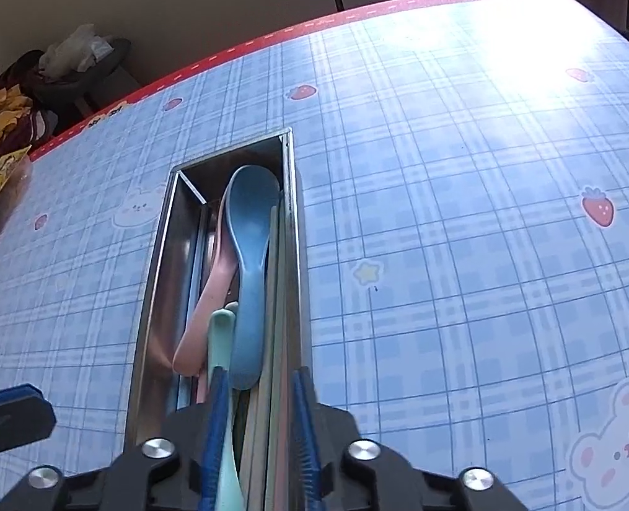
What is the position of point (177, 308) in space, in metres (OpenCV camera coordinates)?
(-0.085, 0.033, 0.225)

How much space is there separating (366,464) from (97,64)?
3.764 feet

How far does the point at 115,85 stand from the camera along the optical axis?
1073mm

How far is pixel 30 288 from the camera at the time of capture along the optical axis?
1.062ft

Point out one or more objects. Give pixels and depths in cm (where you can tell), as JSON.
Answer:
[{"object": "pink spoon", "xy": [205, 314], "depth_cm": 21.0}, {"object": "dark blue spoon", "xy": [251, 264], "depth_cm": 22.1}, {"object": "mint spoon", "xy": [220, 493]}]

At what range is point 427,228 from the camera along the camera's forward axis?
22.5 centimetres

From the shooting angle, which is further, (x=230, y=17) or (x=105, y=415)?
(x=230, y=17)

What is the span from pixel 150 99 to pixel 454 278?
17.90 inches

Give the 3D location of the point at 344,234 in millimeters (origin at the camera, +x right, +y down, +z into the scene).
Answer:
(19, -13, 240)

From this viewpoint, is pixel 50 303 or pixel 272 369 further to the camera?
pixel 50 303

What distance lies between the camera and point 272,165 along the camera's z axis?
0.267m

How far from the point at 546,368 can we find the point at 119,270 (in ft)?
1.022

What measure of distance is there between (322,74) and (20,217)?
0.448 m

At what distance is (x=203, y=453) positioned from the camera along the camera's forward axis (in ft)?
0.253

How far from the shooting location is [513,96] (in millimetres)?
263

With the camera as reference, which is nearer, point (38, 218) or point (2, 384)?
point (2, 384)

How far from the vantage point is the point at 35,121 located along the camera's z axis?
0.750 metres

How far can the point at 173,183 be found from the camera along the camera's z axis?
0.848 feet
